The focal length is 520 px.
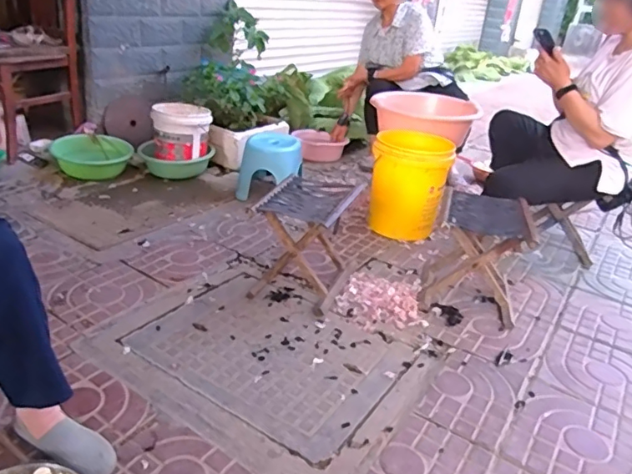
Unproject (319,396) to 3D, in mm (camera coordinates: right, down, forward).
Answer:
(7, 380, 1244)

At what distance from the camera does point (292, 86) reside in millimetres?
2675

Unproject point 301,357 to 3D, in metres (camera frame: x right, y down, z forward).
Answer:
(-0.038, 0.313, 1.359)

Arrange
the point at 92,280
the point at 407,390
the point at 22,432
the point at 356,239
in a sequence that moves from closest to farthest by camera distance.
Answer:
1. the point at 22,432
2. the point at 407,390
3. the point at 92,280
4. the point at 356,239

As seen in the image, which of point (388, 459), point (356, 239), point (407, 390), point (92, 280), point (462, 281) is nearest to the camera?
point (388, 459)

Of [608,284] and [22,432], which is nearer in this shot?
[22,432]

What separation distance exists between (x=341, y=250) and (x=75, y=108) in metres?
1.500

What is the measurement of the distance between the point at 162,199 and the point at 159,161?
9.27 inches

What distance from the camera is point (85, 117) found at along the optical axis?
2510 mm

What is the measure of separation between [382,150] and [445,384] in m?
0.947

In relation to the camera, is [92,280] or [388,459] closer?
[388,459]

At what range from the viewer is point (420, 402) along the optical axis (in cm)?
124.2

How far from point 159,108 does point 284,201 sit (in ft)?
3.526

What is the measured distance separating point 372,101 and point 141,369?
5.085 feet

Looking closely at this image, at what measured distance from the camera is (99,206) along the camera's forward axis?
199.6 cm

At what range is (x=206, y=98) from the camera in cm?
272.8

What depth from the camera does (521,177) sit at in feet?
6.105

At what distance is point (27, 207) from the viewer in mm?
1936

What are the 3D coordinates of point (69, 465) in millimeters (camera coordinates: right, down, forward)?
(-441, 408, 922)

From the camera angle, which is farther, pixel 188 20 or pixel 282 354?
pixel 188 20

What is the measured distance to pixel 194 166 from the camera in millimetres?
2321

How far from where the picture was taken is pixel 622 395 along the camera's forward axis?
135.1cm

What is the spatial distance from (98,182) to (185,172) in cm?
36.6
